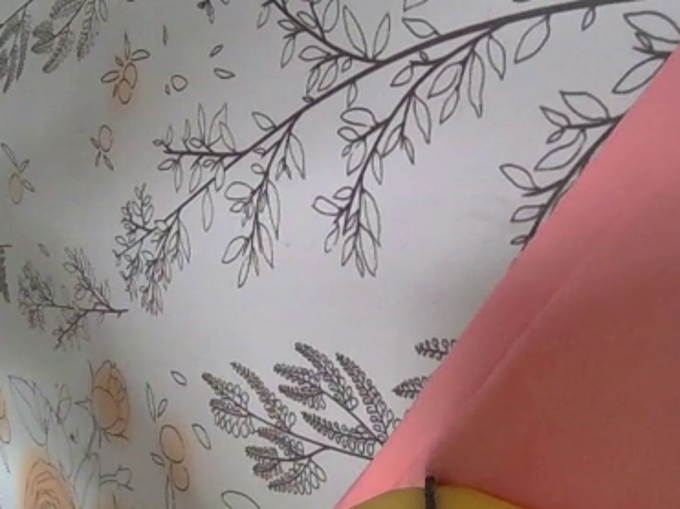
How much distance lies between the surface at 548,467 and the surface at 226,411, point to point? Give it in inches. It's about 2.7 in.
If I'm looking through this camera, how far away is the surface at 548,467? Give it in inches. Estimated at 3.1 in.
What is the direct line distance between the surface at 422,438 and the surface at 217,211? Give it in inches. Estimated: 2.2 in.
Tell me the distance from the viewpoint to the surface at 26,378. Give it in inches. Its depth is about 7.9 in.
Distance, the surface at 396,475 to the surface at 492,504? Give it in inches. About 0.8 in apart.
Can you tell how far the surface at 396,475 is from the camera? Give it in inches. It's roughly 3.9 in from the lens.
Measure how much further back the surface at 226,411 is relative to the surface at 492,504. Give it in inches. Around 2.0 in, I think.
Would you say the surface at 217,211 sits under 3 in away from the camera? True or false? False
